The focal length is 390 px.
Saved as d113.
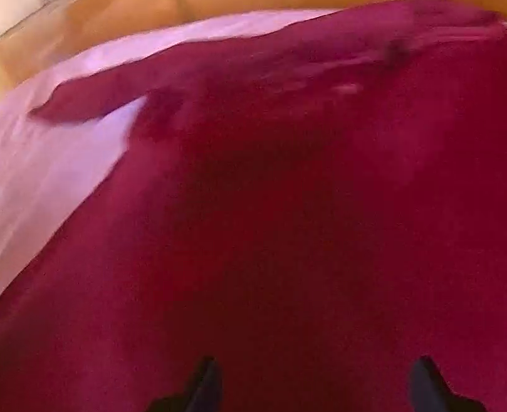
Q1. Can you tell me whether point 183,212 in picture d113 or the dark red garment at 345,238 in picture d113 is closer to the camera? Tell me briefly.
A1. Should be the dark red garment at 345,238 in picture d113.

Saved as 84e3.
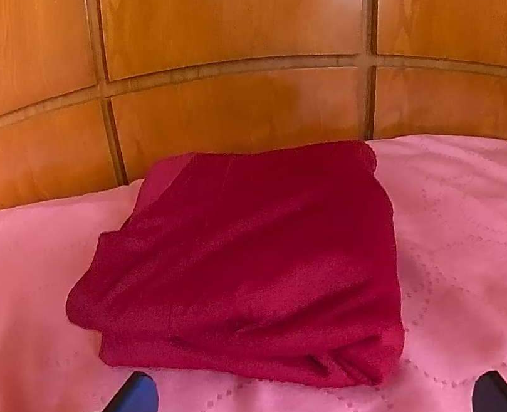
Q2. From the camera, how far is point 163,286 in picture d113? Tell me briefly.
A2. 197 mm from the camera.

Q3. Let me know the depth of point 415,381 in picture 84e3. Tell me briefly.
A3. About 181 mm.

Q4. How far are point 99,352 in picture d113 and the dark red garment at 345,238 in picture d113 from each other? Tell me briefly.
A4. approx 140 mm

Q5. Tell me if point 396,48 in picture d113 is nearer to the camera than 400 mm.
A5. Yes

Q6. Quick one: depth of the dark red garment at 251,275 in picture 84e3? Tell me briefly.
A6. Somewhere near 224 mm.

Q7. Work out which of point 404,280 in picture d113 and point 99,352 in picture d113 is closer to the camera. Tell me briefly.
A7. The closer one is point 404,280 in picture d113.

